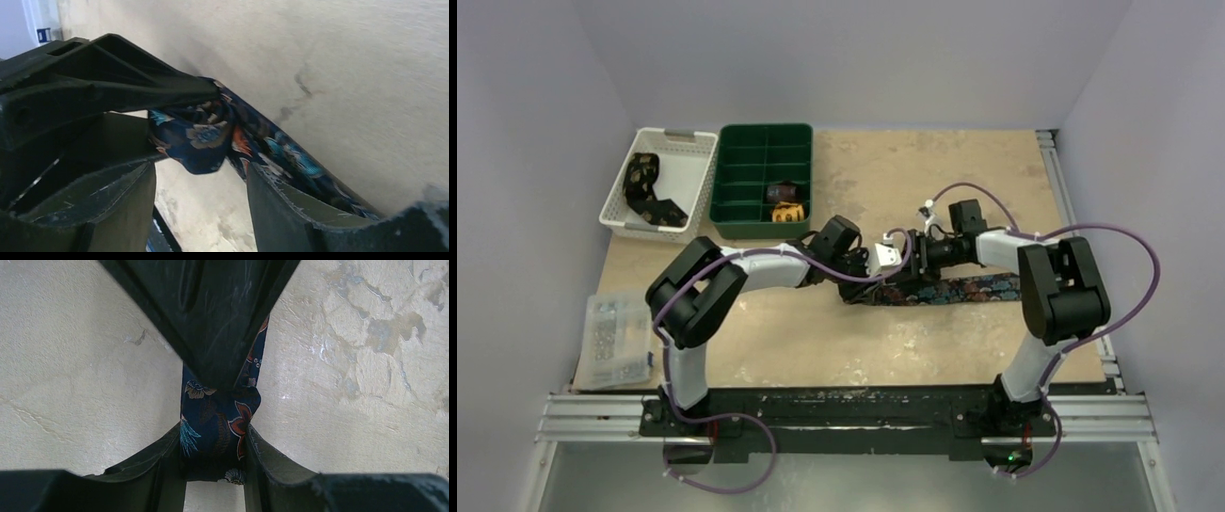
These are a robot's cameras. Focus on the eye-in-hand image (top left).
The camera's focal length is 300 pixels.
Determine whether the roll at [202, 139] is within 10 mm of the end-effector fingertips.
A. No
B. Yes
A
